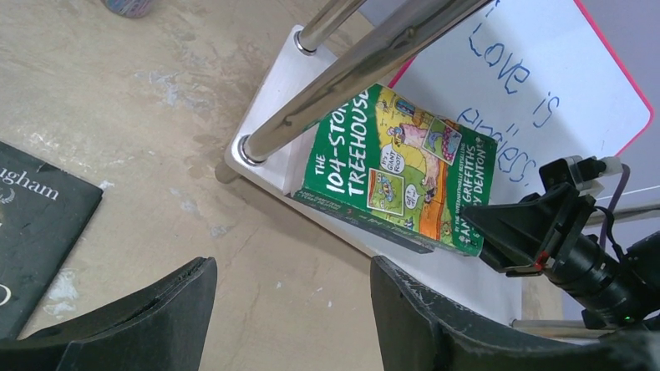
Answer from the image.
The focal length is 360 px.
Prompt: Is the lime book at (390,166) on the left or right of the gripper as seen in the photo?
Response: The lime book at (390,166)? right.

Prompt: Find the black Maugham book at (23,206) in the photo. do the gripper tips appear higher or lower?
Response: In the photo, the gripper tips appear lower than the black Maugham book at (23,206).

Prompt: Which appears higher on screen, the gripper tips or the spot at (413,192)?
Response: In the image, the spot at (413,192) appears higher than the gripper tips.

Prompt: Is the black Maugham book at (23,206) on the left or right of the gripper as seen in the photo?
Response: The black Maugham book at (23,206)? left.

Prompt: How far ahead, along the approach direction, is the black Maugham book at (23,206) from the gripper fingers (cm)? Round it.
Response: 9 centimetres in the pointing direction.

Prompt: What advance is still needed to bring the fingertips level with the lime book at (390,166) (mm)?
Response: 169 millimetres more.

